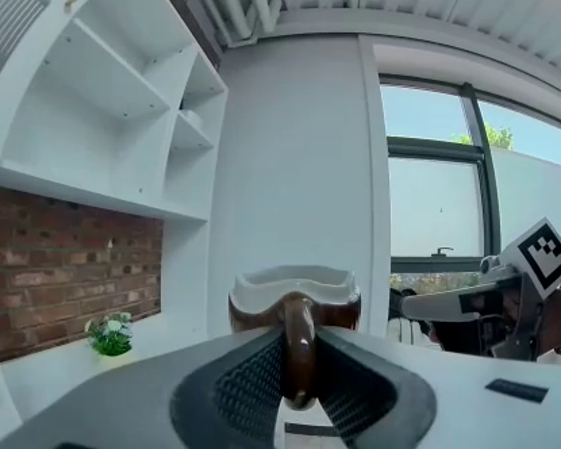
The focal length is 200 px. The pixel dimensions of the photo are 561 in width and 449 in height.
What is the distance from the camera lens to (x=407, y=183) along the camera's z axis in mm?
1254

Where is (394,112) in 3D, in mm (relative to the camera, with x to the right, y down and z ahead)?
(867, -881, 1330)

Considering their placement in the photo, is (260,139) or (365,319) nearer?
(365,319)

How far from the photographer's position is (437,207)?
1198 millimetres

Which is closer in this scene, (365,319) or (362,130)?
(365,319)

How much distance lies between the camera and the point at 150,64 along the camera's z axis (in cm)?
64.7

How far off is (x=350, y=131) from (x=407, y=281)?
3.450 feet

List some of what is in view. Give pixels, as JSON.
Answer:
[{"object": "big window", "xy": [464, 198]}]

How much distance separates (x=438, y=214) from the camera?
119.2 cm

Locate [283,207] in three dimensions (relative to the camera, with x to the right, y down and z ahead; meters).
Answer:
(0.014, -0.091, 1.092)

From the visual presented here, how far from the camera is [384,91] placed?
1367 millimetres

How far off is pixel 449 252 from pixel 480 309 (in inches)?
55.63

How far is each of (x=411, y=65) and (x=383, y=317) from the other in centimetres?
187.4

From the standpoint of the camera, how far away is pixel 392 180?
1.277 metres

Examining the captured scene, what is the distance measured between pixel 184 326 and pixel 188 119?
0.835 metres

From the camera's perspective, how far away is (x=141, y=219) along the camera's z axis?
0.843m

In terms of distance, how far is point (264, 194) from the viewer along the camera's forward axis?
3.679 ft

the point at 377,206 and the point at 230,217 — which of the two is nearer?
the point at 377,206
